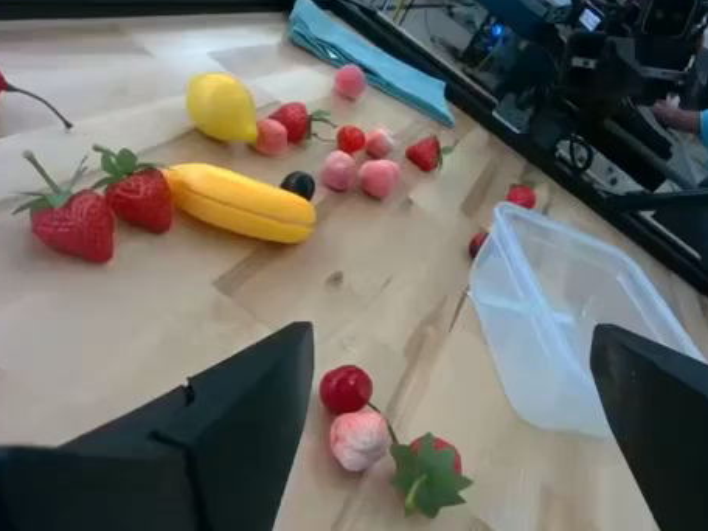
Question: Suppose the strawberries at (101, 210) gets flicked horizontally so it leaves the picture as soon as possible. Does it go right or left?
A: right
B: left
Answer: B

Question: Seen from the wrist camera, if the banana at (239, 202) were carried over to a box held by the gripper, which way would the banana at (239, 202) move, right or left?
A: left
B: right
Answer: B

Question: Would a person facing the camera see the strawberries at (101, 210) to the left of the lemon at (221, 104)?
A: yes
B: no
Answer: B

Question: Seen from the wrist camera, if the arm fetches the banana at (239, 202) and brings it back to the gripper's starting point, is the trip back a move to the left?
A: yes
B: no
Answer: B

Question: To centre the lemon at (221, 104) in a zoomed-in view, which direction should the image itself be dragged, left or right?
A: left
B: right
Answer: B

